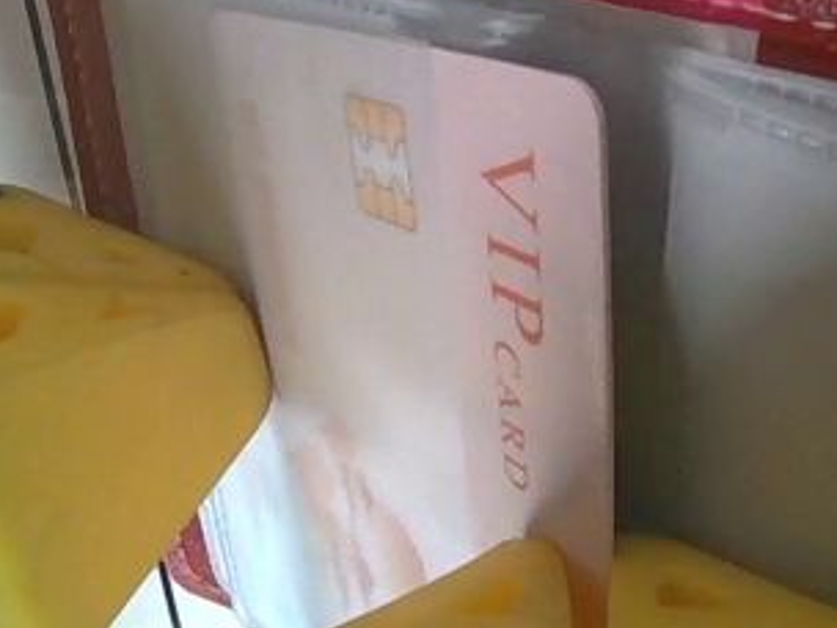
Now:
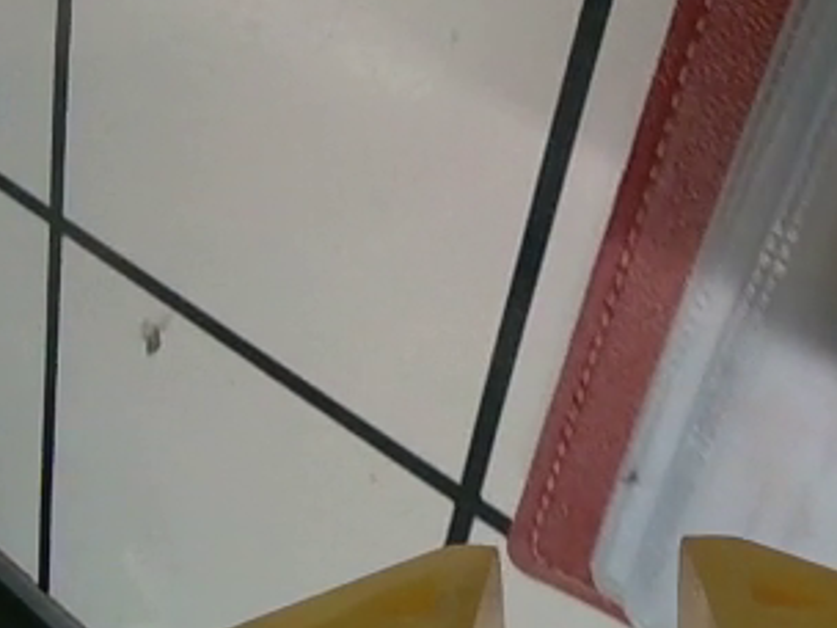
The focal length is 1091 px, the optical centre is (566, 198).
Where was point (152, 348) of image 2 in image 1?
out of view
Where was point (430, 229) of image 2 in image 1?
hidden
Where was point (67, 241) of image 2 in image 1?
out of view
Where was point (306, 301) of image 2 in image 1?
hidden
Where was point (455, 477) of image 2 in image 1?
hidden
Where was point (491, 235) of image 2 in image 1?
hidden
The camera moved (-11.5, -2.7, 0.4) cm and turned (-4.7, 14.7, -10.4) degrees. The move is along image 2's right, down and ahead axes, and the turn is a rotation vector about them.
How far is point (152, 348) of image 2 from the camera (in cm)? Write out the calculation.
In image 1: out of view, so can't triangulate
Estimated depth ≈ 19.9 cm
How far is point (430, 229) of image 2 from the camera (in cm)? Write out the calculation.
In image 1: hidden, so can't triangulate
Estimated depth ≈ 15.5 cm
